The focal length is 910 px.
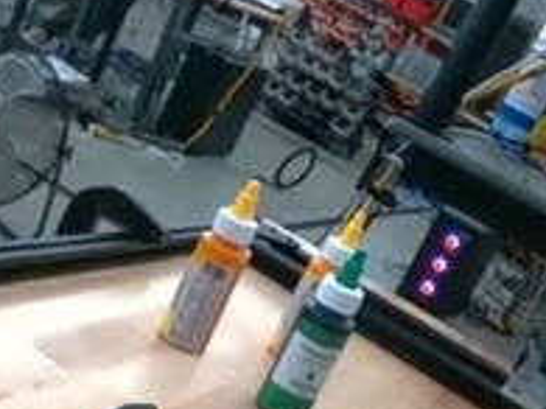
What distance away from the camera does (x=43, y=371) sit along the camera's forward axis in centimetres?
50.6

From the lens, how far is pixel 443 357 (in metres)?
0.84

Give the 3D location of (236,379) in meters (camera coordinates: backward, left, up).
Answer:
(-0.616, 0.024, -0.120)

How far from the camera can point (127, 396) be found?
1.708 feet

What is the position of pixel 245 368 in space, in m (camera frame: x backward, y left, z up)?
(-0.645, 0.019, -0.118)

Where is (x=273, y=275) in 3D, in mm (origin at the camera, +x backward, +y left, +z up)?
(-900, -1, -72)

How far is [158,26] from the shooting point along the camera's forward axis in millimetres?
4177

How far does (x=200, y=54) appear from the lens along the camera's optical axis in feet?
13.55

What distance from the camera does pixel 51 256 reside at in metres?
0.65

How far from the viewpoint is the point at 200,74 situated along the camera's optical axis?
13.659ft

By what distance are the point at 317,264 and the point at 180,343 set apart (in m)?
0.11

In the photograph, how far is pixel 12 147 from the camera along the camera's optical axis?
283.7 cm

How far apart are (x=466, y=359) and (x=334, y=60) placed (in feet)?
11.80

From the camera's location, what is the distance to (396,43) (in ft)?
14.10
